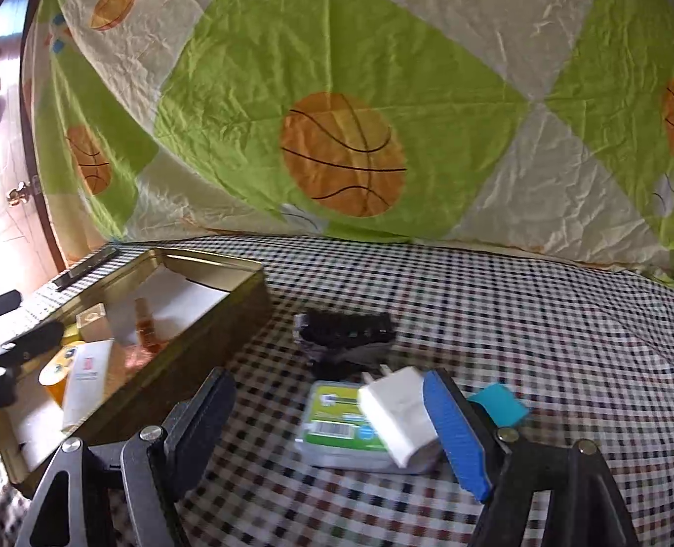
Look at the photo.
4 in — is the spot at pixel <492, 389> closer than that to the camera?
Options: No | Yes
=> No
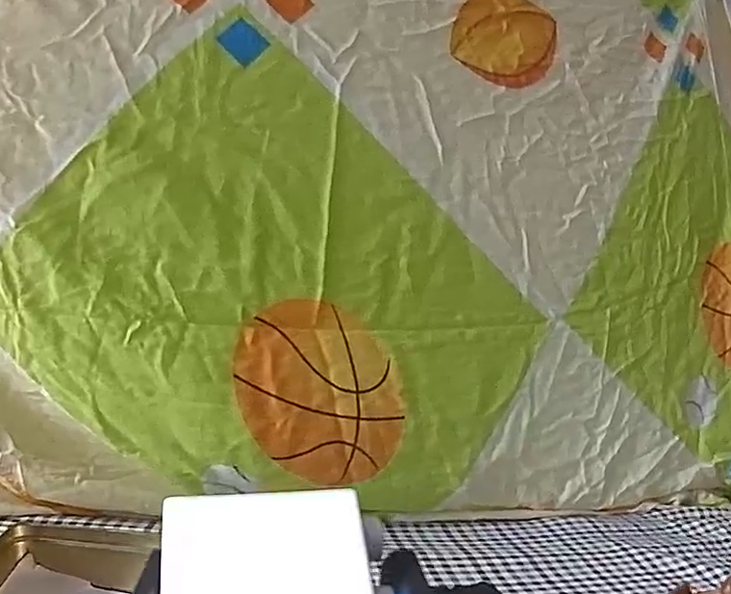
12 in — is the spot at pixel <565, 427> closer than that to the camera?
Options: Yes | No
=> No
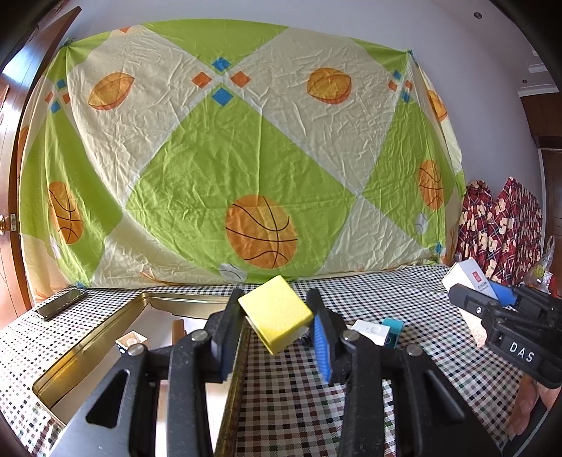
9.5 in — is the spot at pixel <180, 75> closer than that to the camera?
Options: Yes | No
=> No
